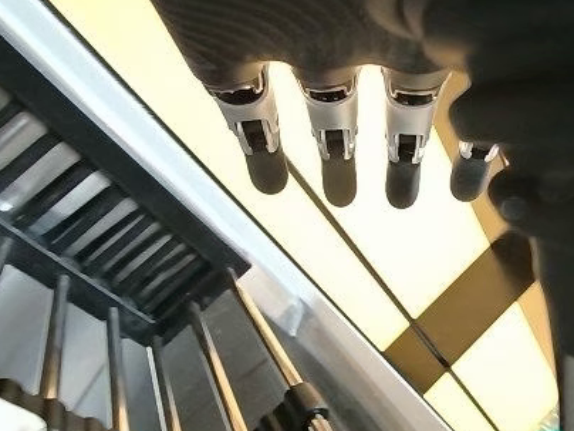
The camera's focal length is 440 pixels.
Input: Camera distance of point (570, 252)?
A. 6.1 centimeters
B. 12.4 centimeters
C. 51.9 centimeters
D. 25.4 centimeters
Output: A. 6.1 centimeters
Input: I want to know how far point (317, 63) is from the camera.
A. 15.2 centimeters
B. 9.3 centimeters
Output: B. 9.3 centimeters
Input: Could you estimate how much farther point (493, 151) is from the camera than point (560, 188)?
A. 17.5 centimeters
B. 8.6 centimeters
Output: B. 8.6 centimeters
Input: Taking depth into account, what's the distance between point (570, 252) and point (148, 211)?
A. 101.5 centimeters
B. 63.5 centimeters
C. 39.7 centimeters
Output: C. 39.7 centimeters
